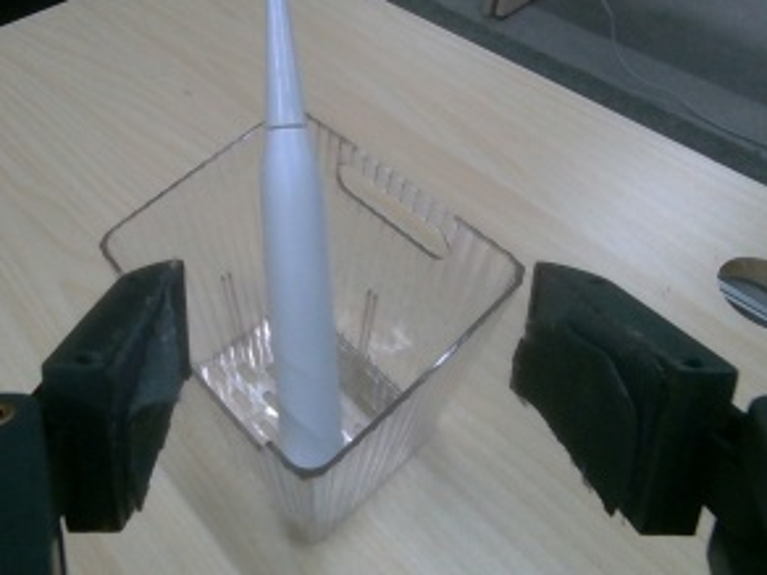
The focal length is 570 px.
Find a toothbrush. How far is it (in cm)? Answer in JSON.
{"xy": [295, 227], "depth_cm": 20.2}
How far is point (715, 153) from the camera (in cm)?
136.1
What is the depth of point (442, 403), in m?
0.207
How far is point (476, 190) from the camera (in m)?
0.354
